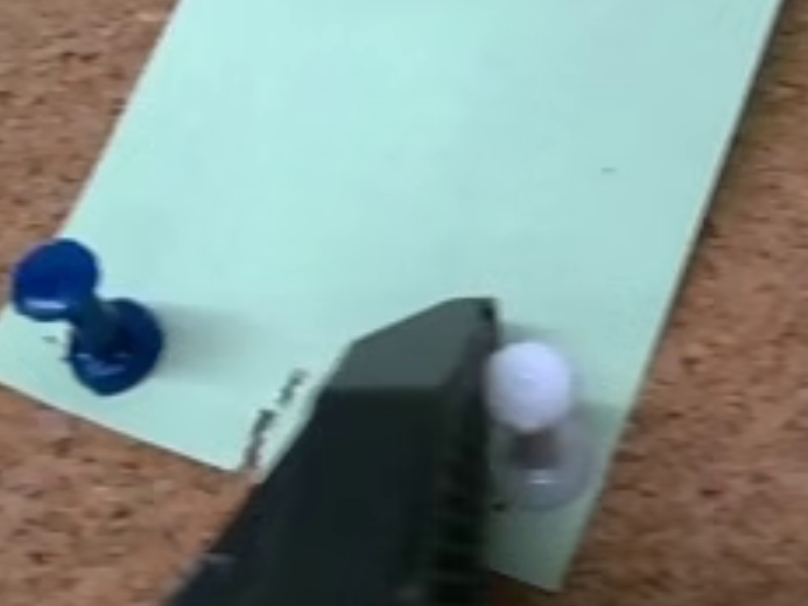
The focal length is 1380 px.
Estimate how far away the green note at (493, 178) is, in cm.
12.4
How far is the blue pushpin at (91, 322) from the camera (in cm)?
10.7
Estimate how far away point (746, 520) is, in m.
0.100
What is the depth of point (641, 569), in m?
0.098
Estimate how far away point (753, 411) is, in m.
0.105
